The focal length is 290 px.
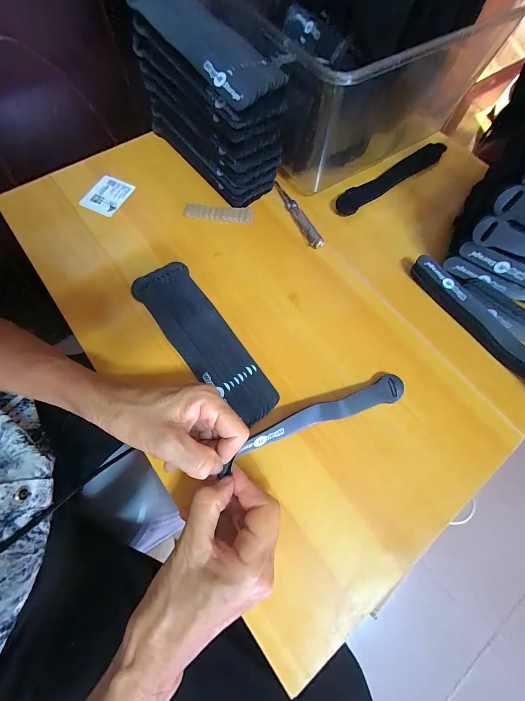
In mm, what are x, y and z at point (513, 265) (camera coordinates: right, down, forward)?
(264, -89, 300)

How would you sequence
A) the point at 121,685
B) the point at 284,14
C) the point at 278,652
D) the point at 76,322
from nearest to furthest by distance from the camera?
the point at 121,685, the point at 278,652, the point at 76,322, the point at 284,14

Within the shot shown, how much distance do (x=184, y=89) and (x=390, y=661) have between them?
3.620 ft

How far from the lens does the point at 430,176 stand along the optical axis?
0.406 meters

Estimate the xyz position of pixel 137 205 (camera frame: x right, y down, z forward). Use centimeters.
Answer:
(-16.8, -19.4, 38.2)

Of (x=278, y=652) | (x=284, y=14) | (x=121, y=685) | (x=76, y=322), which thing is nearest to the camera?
(x=121, y=685)

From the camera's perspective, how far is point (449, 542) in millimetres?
681

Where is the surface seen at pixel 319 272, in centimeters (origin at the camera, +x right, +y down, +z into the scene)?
(6.9, -9.3, 34.1)

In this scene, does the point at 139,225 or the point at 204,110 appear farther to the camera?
the point at 139,225

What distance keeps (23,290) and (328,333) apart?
1.915ft

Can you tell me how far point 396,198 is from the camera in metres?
0.392

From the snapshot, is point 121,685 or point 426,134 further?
point 426,134

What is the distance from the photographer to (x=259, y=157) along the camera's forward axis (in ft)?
1.096

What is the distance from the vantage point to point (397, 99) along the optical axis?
42.4 centimetres

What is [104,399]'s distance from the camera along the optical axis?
21.5 centimetres

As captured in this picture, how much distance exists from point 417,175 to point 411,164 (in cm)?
2.3

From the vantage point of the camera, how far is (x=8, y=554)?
0.744 ft

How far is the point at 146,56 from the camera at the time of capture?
347mm

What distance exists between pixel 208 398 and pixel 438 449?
0.738 ft

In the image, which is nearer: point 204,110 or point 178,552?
point 178,552

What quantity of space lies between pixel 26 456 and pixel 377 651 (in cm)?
85.5

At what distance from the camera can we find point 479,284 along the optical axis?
0.328 meters

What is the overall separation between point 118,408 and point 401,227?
38.6 centimetres
